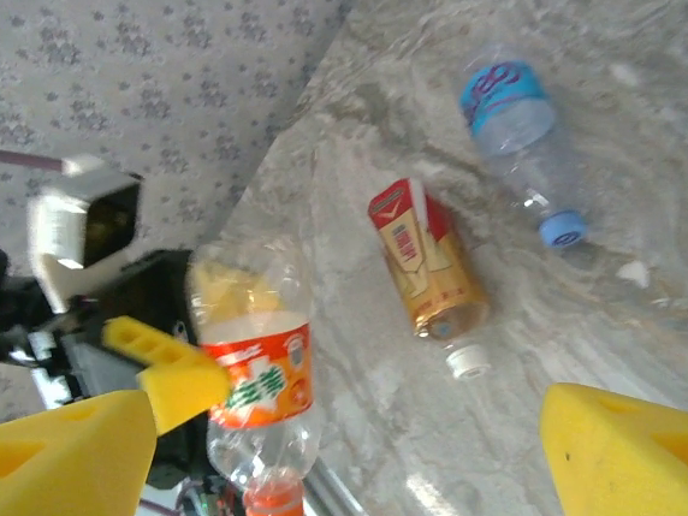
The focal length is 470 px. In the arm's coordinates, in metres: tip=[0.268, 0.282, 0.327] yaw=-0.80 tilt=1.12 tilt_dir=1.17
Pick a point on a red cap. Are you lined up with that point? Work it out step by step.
Red cap: pixel (274, 500)
Spot straight below the gripper: (645, 472)
Error right in the picture ≈ -0.137 m
Error up in the picture ≈ -0.013 m
Picture right, in the arm's axes = (cos(yaw), sin(yaw)) = (cos(-0.80), sin(-0.80)) = (0.697, -0.717)
Picture up, in the arm's axes = (-sin(yaw), cos(yaw)) = (0.717, 0.697)
Move = error right × picture right + error up × picture up = -0.137 × (0.697, -0.717) + (-0.013) × (0.717, 0.697) = (-0.105, 0.089) m
Goal = tip + move = (0.268, 0.282) + (-0.105, 0.089) = (0.163, 0.371) m
Length of the move = √((-0.105)² + 0.089²) = 0.138 m
Lined up (within 0.02 m)? 0.138 ≥ 0.02, so no
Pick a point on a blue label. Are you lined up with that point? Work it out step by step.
Blue label: pixel (499, 86)
Spot straight below the gripper: (645, 472)
Error right in the picture ≈ -0.007 m
Error up in the picture ≈ 0.290 m
Picture right, in the arm's axes = (cos(yaw), sin(yaw)) = (cos(-0.80), sin(-0.80)) = (0.697, -0.717)
Picture up, in the arm's axes = (-sin(yaw), cos(yaw)) = (0.717, 0.697)
Move = error right × picture right + error up × picture up = -0.007 × (0.697, -0.717) + 0.290 × (0.717, 0.697) = (0.203, 0.207) m
Goal = tip + move = (0.268, 0.282) + (0.203, 0.207) = (0.471, 0.489) m
Length of the move = √(0.203² + 0.207²) = 0.290 m
Lined up (within 0.02 m)? 0.290 ≥ 0.02, so no
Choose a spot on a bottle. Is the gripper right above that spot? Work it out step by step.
Bottle: pixel (521, 141)
Spot straight below the gripper: (645, 472)
Error right in the picture ≈ -0.006 m
Error up in the picture ≈ 0.243 m
Picture right, in the arm's axes = (cos(yaw), sin(yaw)) = (cos(-0.80), sin(-0.80)) = (0.697, -0.717)
Picture up, in the arm's axes = (-sin(yaw), cos(yaw)) = (0.717, 0.697)
Move = error right × picture right + error up × picture up = -0.006 × (0.697, -0.717) + 0.243 × (0.717, 0.697) = (0.170, 0.174) m
Goal = tip + move = (0.268, 0.282) + (0.170, 0.174) = (0.438, 0.456) m
Length of the move = √(0.170² + 0.174²) = 0.243 m
Lined up (within 0.02 m)? 0.243 ≥ 0.02, so no
